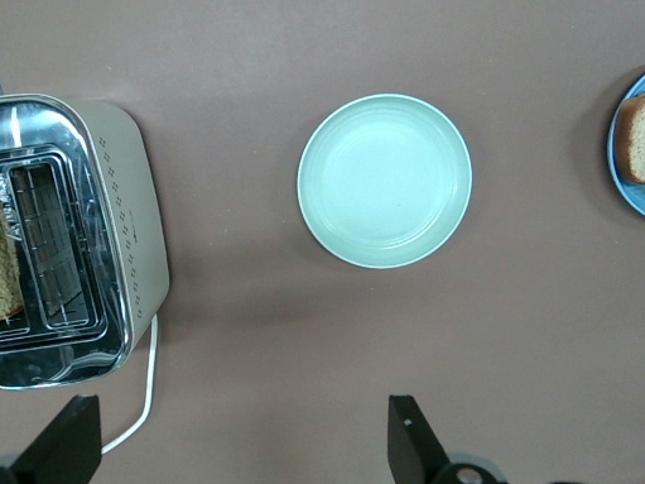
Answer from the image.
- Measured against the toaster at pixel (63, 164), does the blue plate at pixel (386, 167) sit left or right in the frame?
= right
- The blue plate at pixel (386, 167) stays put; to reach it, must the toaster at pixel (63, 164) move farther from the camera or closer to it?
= farther
